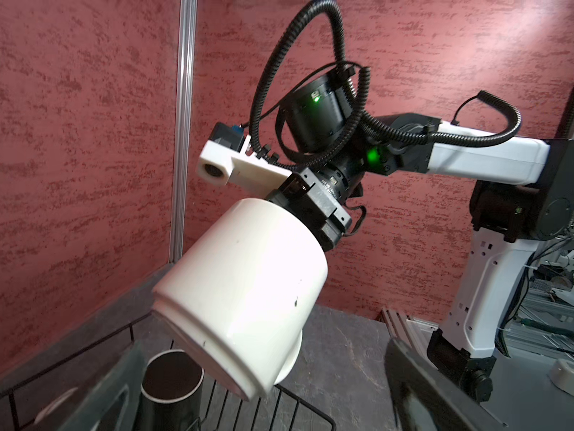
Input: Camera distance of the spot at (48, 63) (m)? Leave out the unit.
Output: 0.362
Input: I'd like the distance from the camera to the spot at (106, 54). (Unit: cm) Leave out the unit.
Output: 46.1
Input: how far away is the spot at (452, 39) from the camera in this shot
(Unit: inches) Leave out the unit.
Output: 25.4
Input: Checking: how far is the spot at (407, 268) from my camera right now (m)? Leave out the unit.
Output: 0.769
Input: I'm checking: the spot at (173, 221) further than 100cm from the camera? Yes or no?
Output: no
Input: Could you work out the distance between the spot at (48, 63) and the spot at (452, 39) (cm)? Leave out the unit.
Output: 87.1
